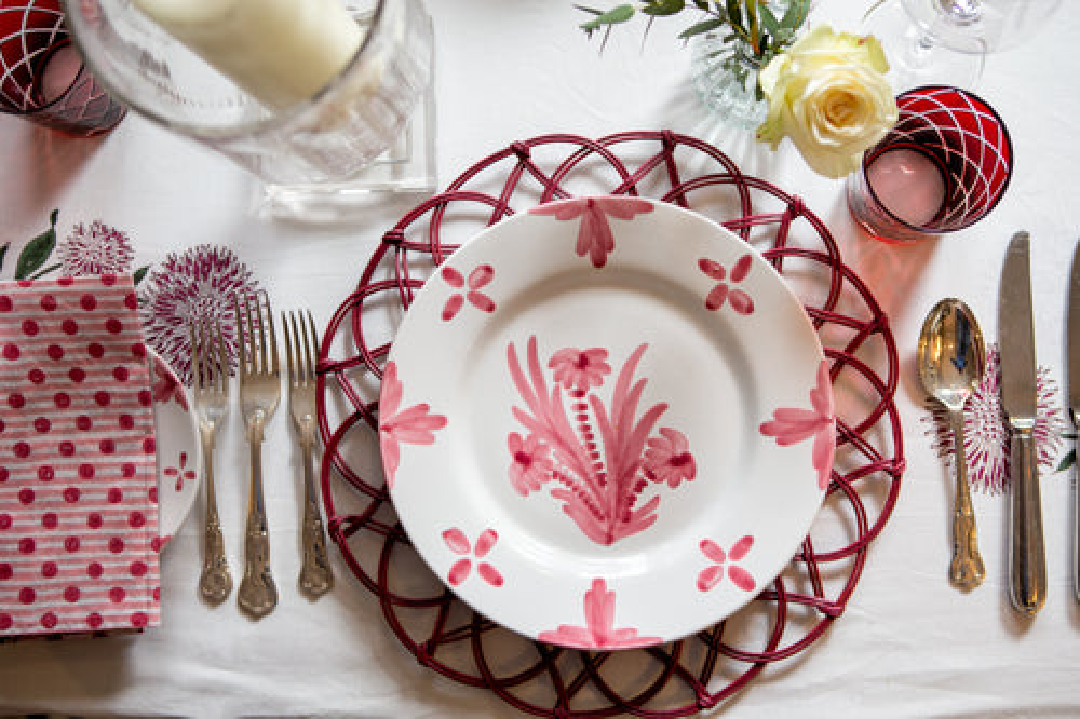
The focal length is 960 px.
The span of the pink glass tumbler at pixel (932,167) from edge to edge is 87 mm.
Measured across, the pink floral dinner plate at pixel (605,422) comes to 259 mm.
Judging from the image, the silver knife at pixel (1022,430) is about 224 mm long.
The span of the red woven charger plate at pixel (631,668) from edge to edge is 351 mm.
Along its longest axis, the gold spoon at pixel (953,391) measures 173 mm.
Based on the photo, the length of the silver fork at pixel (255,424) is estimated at 189 mm.
